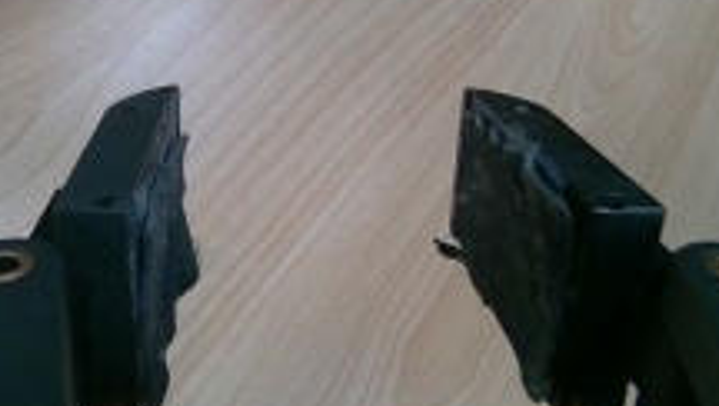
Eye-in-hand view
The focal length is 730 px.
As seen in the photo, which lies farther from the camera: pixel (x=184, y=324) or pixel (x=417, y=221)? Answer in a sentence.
Between pixel (x=184, y=324) and pixel (x=417, y=221), the object deeper in the scene is pixel (x=417, y=221).
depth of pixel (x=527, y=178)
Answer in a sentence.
Pixel (x=527, y=178) has a depth from the camera of 8.9 cm.
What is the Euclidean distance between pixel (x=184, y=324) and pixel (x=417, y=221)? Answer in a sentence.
Taking depth into account, pixel (x=184, y=324) and pixel (x=417, y=221) are 8.6 cm apart.
